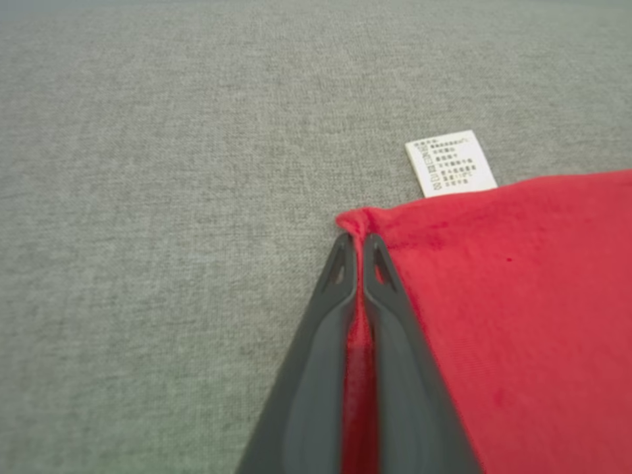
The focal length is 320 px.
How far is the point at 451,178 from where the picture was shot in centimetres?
10.4

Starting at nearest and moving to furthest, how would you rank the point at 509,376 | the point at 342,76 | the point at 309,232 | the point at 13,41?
the point at 509,376
the point at 309,232
the point at 342,76
the point at 13,41

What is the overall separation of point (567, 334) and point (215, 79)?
148mm

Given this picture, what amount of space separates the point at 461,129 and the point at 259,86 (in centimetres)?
8.0

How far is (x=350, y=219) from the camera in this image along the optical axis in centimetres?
9.7

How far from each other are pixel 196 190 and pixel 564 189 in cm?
12.1

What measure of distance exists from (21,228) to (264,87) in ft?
0.30

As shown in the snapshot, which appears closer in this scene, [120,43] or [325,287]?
[325,287]

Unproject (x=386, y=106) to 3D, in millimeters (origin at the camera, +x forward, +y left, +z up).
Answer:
(120, -27, 51)

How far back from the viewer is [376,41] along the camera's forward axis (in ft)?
0.46

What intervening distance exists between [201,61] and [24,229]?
88 mm

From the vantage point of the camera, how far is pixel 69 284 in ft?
0.31

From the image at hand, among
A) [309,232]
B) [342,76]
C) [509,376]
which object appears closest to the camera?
[509,376]

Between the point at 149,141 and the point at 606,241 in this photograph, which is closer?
the point at 606,241

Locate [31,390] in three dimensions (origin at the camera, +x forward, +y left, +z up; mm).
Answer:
(83, 69, -38)

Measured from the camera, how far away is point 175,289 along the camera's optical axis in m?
0.09

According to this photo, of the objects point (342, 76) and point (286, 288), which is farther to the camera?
point (342, 76)

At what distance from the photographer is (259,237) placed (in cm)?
9.7

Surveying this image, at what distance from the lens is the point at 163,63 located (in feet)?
0.44

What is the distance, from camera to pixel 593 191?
9.8cm

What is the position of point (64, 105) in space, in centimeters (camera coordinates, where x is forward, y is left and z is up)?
(12.7, 9.6, 5.0)

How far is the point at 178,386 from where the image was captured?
8.2 cm

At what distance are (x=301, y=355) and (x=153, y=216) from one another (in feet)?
0.22
